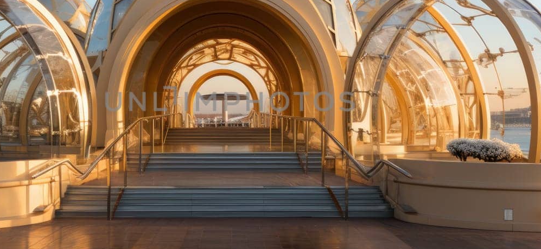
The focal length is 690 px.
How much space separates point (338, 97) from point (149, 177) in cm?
524

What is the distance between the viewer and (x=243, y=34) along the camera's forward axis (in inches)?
846

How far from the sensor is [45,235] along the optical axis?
8564 mm

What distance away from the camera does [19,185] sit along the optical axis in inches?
374

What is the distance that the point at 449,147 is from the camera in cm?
1147

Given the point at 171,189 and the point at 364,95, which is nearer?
the point at 171,189

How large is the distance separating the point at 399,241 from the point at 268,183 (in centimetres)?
372

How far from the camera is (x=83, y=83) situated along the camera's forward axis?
13.6 meters

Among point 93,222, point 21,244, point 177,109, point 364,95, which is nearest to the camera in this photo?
point 21,244

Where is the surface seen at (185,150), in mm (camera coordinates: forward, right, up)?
(16690, -2055, -632)

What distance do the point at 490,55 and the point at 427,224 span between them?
17.6 ft

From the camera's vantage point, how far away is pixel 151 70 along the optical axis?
19.3m

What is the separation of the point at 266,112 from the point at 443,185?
26.9 metres

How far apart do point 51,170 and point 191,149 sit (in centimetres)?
702

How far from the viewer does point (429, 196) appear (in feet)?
32.4

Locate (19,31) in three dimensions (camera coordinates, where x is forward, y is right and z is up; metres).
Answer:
(12.52, -4.66, 1.72)

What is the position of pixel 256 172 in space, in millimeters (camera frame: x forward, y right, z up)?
(14094, -291, -969)

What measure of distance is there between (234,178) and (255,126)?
2386 cm

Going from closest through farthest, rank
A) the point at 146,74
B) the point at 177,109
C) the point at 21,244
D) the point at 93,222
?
the point at 21,244 < the point at 93,222 < the point at 146,74 < the point at 177,109

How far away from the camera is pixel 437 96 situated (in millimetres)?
20417

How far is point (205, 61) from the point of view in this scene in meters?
33.1

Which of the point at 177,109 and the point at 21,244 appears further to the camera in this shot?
the point at 177,109

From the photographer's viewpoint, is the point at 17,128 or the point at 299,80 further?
the point at 299,80
